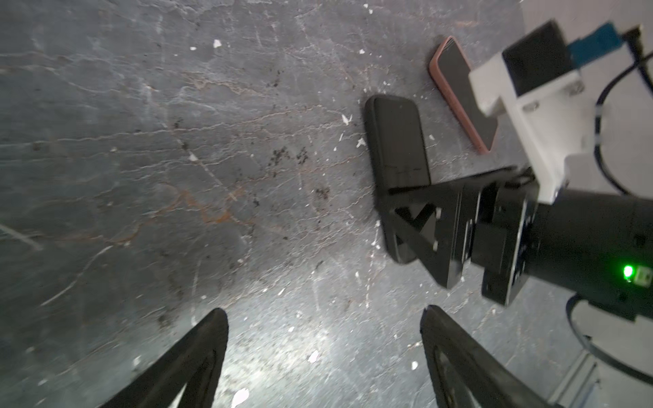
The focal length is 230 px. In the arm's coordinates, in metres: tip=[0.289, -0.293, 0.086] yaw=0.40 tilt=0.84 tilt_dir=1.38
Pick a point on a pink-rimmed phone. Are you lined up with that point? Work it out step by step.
Pink-rimmed phone: at (459, 91)
Going straight down, the gripper lands at: (269, 293)
Offset right in the picture ≈ 0.236 m
Offset up in the picture ≈ 0.214 m
Picture right, in the arm's axes = (cos(yaw), sin(yaw)) = (cos(0.40), sin(0.40)) = (0.921, 0.389)
Picture up, in the arm's axes = (-sin(yaw), cos(yaw)) = (-0.389, 0.921)
Move = offset right × picture right + offset up × picture up = 0.236 × (0.921, 0.389) + 0.214 × (-0.389, 0.921) = (0.134, 0.289) m
New position = tip + move = (0.289, -0.293) + (0.134, 0.289) = (0.423, -0.004) m
Distance to move = √(0.134² + 0.289²) = 0.319 m
Lined up (within 0.02 m)? 0.319 ≥ 0.02, so no
